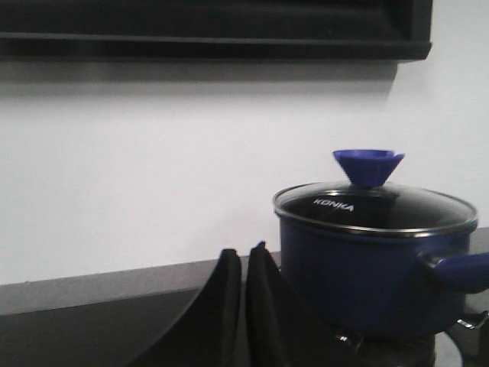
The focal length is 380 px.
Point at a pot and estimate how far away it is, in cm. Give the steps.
Pixel: (376, 255)
Edges: (281, 255), (470, 233)
Size in the image = sqrt((470 - 281)^2 + (255 - 233)^2) = 190 px
Physical size ≈ 14.5 cm
Depth = focal length * physical size / size in the image = 380 * 14.5 / 190 = 29.0 cm
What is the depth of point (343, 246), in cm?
27.2
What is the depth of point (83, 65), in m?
0.510
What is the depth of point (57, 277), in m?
0.537
